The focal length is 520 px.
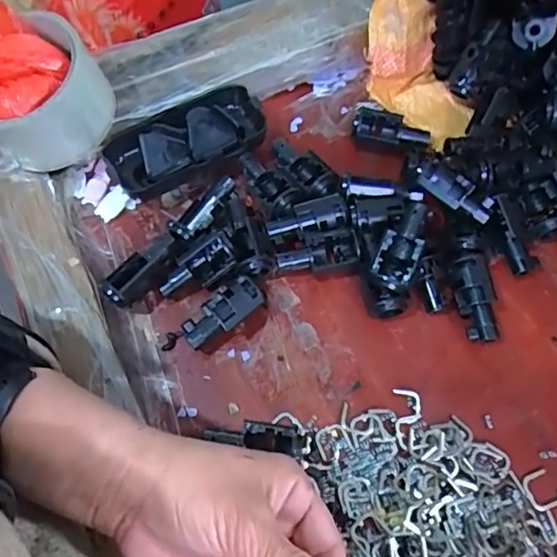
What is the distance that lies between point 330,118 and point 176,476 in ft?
0.933

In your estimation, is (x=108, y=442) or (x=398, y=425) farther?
(x=398, y=425)

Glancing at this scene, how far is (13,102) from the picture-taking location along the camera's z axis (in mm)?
314

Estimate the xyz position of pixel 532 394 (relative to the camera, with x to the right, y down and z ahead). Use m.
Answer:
(0.147, 0.068, 0.305)

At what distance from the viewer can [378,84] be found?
38.9 centimetres

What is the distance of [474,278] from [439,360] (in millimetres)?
53

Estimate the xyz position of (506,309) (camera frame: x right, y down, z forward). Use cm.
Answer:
(14.1, 1.9, 32.5)

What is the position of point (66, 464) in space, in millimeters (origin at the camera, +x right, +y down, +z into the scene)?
(-90, 79, 223)

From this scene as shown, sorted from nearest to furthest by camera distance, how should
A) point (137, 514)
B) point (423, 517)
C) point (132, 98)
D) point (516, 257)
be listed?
1. point (137, 514)
2. point (423, 517)
3. point (516, 257)
4. point (132, 98)

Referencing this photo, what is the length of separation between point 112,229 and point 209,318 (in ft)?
0.346

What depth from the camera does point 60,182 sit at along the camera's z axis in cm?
35.8

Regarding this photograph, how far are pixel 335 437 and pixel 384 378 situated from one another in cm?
4.5

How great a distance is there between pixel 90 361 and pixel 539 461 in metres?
0.257

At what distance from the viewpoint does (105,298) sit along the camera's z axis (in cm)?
32.6

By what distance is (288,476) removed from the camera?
237 millimetres

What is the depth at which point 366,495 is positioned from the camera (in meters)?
0.281

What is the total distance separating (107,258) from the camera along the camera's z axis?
343 mm

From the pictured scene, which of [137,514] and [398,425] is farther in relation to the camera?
[398,425]

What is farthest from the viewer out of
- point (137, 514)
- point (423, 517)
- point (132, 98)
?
point (132, 98)

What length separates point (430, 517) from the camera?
0.890 ft

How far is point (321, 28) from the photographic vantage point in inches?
15.44

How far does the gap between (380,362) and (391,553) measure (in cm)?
10.1

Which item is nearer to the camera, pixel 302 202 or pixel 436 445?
pixel 436 445
